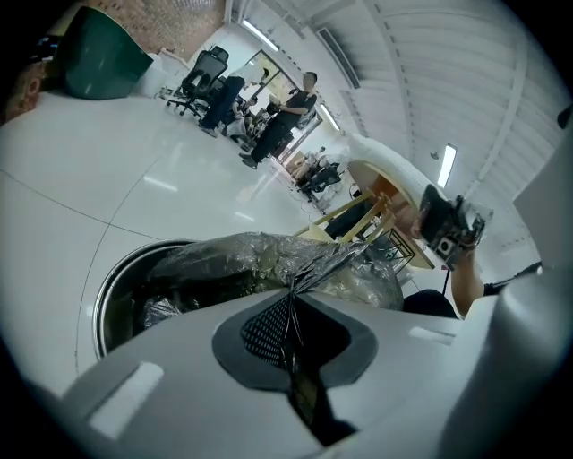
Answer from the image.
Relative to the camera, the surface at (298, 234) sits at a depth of 1077 mm.
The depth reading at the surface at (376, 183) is 603 mm.
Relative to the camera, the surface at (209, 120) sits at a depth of 1590 mm.
